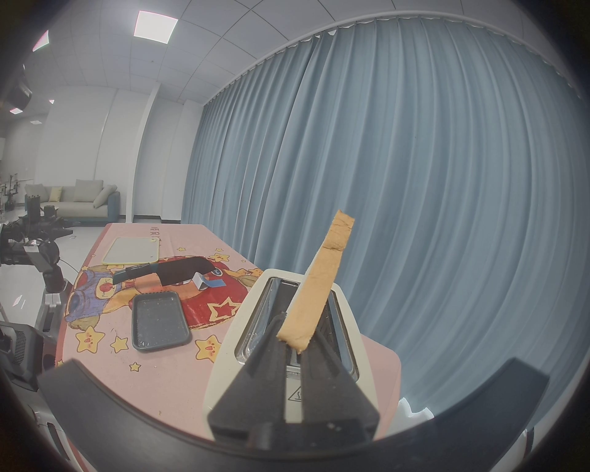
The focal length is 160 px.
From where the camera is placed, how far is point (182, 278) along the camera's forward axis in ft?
1.229

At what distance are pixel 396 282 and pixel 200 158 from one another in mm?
3312

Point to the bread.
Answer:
(316, 284)

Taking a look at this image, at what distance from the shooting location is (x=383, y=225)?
0.767 metres

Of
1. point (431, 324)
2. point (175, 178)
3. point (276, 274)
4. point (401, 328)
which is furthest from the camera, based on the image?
point (175, 178)

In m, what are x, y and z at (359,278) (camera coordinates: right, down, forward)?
(0.352, 0.237, 0.827)

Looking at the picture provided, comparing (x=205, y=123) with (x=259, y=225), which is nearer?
(x=259, y=225)

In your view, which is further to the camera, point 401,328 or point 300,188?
point 300,188

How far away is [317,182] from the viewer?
3.218ft

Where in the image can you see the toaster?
[239,382]

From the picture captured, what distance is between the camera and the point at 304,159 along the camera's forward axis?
3.463 ft

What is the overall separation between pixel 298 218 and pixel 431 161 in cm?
87.5

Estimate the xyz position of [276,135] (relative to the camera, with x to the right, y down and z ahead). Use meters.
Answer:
(-0.164, -0.862, 1.229)

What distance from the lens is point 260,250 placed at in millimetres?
1282

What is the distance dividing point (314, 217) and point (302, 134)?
2.191 ft

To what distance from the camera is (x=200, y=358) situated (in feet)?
0.655

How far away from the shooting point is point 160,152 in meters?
2.547

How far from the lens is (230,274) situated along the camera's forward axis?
49.6 cm

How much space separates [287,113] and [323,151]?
1.677 feet
